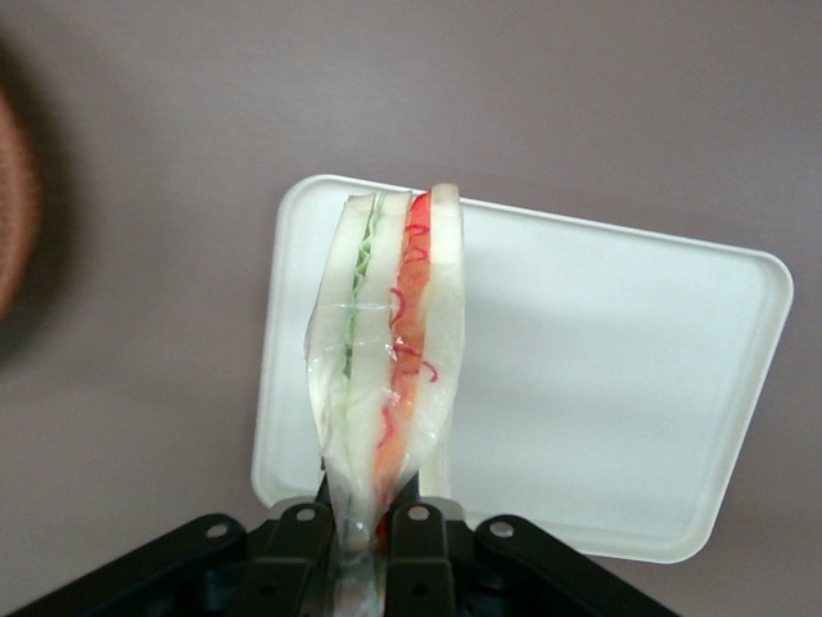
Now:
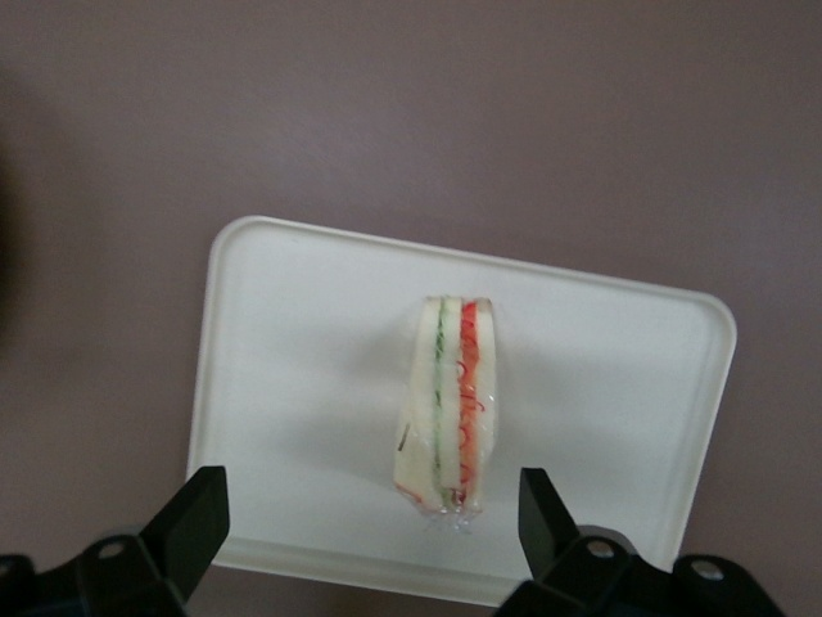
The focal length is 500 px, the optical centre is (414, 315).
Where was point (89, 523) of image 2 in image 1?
[161, 475]
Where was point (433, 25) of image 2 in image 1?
out of view
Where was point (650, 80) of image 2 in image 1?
[726, 33]
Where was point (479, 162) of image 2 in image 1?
[549, 119]
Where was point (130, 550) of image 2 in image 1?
on the gripper
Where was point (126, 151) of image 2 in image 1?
[191, 106]
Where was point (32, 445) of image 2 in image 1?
[105, 401]
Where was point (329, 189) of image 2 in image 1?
[397, 147]
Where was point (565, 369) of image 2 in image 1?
[624, 326]
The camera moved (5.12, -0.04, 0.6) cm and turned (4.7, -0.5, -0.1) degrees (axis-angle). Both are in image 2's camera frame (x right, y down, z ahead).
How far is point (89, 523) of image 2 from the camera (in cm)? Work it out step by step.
In image 1: (161, 475)
Lens distortion: small
With the camera's turn undone = (161, 475) rotated by (-4.7, 0.5, 0.1) degrees = (159, 520)
Disparity in x = 159 − 89 = 70 px
Pixels from centre = 159 − 414 = -255 px
Depth = (focal length × move right − pixels from centre × move ahead) / disparity = (500 × 5.12 − (-255) × 0.6) / 70 = (2560 − (-153)) / 70 = 2713 / 70 = 38.8 cm
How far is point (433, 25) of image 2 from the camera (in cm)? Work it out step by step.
In image 1: out of view, so can't triangulate
Estimated depth ≈ 33.5 cm
